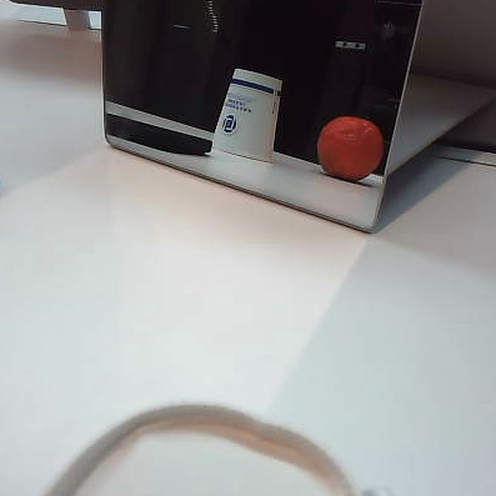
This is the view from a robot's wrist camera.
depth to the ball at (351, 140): 0.28 m
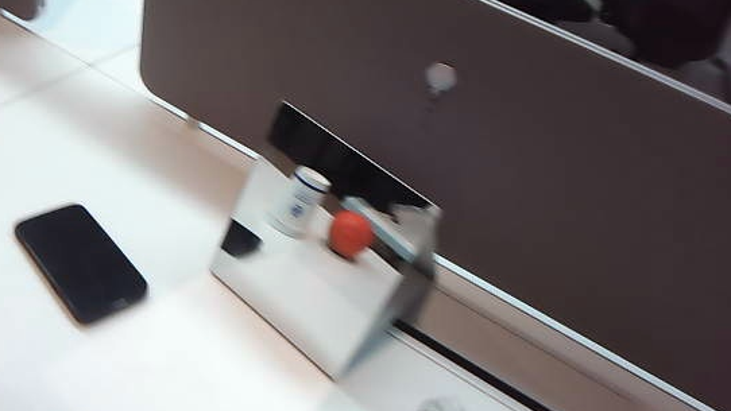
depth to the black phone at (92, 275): 0.66 m
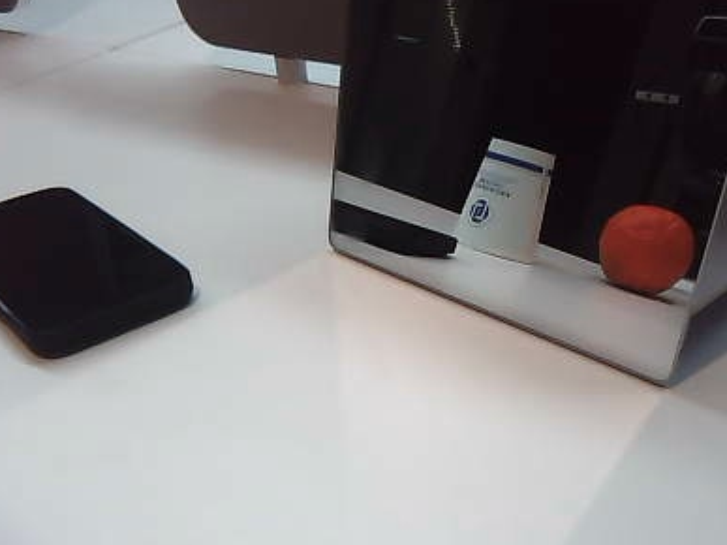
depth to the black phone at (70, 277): 0.41 m
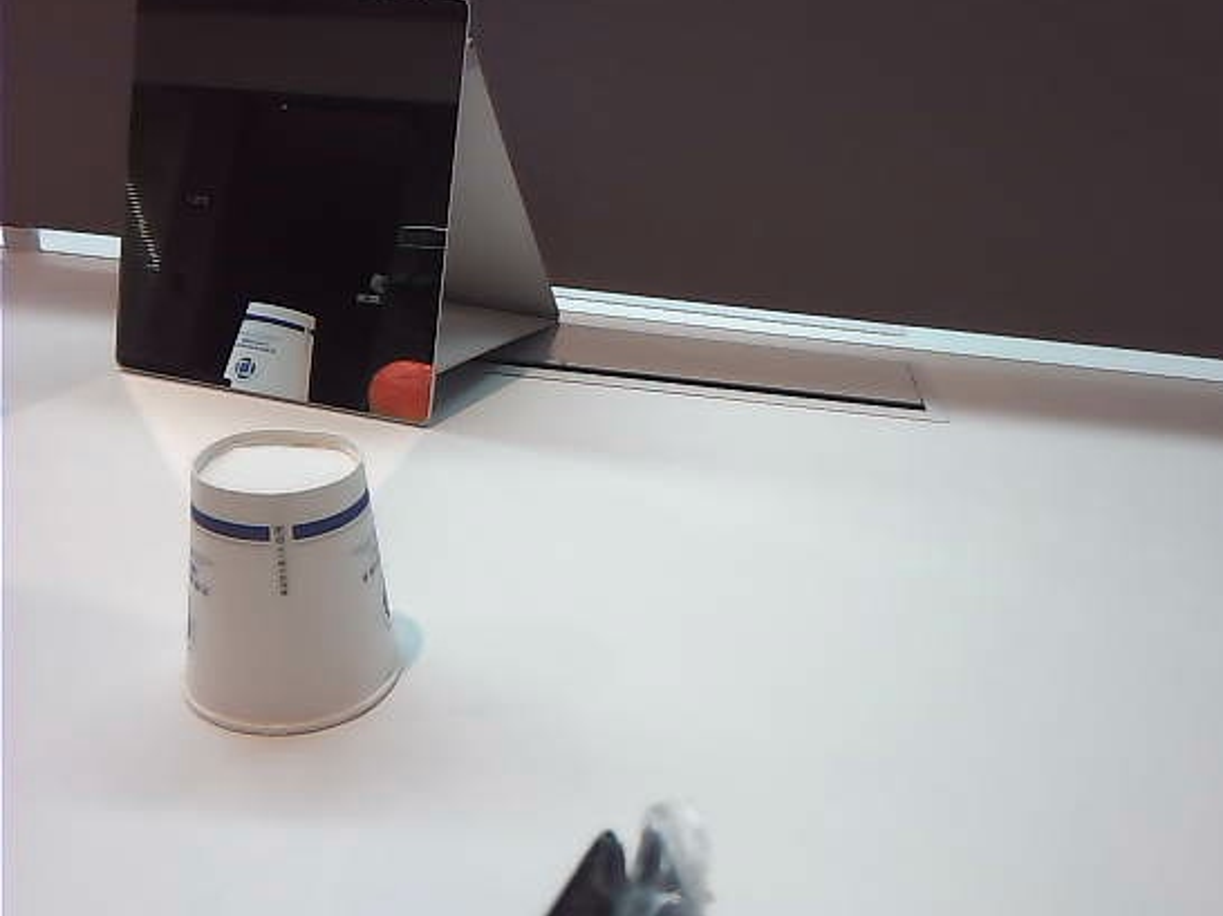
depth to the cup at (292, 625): 0.34 m
